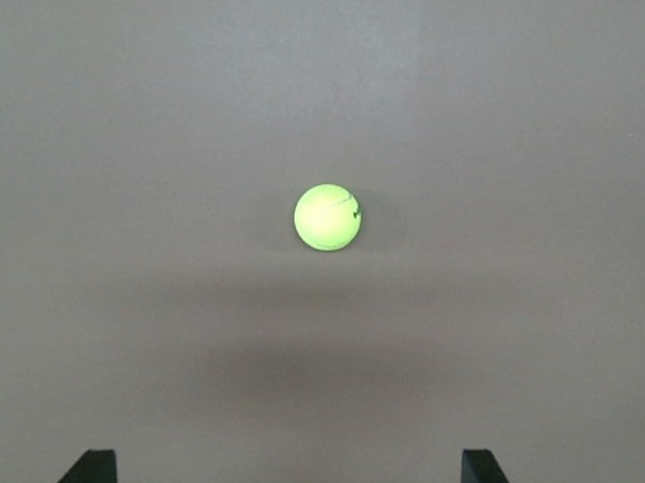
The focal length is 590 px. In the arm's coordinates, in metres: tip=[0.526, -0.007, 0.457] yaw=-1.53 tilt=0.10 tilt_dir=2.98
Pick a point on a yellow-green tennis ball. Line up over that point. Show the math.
Yellow-green tennis ball: pixel (328, 209)
Going straight down, the gripper lands at: (325, 225)
Offset right in the picture ≈ 0.004 m
Offset up in the picture ≈ 0.015 m
Picture right, in the arm's axes = (cos(yaw), sin(yaw)) = (cos(-1.53), sin(-1.53)) = (0.041, -0.999)
Picture up, in the arm's axes = (-sin(yaw), cos(yaw)) = (0.999, 0.041)
Move = offset right · picture right + offset up · picture up = 0.004 · (0.041, -0.999) + 0.015 · (0.999, 0.041) = (0.015, -0.003) m
New position = tip + move = (0.526, -0.007) + (0.015, -0.003) = (0.541, -0.010) m
Length of the move = √(0.015² + (-0.003)²) = 0.015 m
Lined up to begin with (within 0.02 m)? 0.015 < 0.02, so yes
